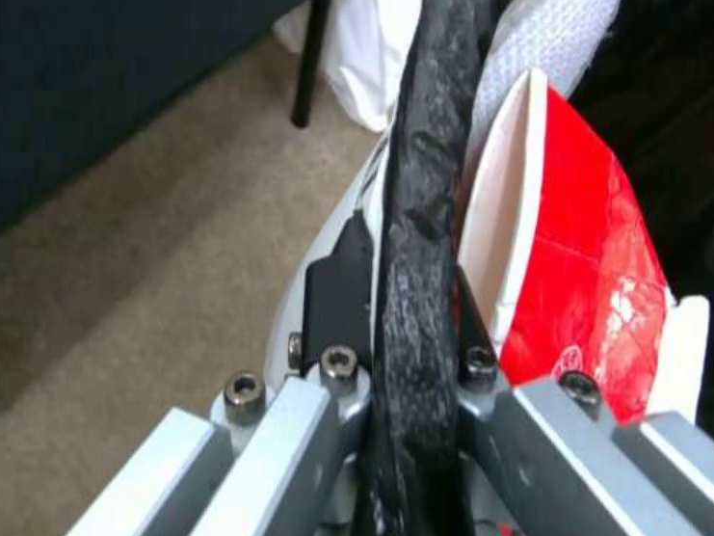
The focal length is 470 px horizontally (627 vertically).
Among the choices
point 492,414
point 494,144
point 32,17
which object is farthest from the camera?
point 32,17

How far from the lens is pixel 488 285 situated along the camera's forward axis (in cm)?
14.8

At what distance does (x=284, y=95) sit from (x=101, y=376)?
1.181ft

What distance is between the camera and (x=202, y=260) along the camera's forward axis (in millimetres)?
506

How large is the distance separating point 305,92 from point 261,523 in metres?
0.564

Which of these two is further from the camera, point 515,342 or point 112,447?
point 112,447

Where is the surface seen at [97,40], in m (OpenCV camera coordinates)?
(-0.149, -0.098, 0.259)

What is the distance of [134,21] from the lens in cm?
27.4

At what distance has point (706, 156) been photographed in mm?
222

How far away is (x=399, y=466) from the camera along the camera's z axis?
89 millimetres

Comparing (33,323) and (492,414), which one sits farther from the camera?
(33,323)

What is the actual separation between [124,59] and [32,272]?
0.847 feet

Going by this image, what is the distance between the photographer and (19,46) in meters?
0.220

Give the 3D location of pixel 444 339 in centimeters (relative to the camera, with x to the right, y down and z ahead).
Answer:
(1.7, 1.1, 9.3)

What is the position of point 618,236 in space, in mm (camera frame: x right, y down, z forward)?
(98, -9, 182)

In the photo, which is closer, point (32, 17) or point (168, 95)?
point (32, 17)

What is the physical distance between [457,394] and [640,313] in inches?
5.01

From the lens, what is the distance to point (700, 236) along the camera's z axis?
23.3 centimetres

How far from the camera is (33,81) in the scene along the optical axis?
0.774 feet

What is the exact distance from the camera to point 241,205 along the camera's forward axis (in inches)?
21.59

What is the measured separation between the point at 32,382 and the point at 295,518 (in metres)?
0.436

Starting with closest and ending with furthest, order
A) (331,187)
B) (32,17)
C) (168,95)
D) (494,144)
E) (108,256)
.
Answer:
1. (494,144)
2. (32,17)
3. (168,95)
4. (108,256)
5. (331,187)

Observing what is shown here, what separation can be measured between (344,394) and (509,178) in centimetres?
8.4
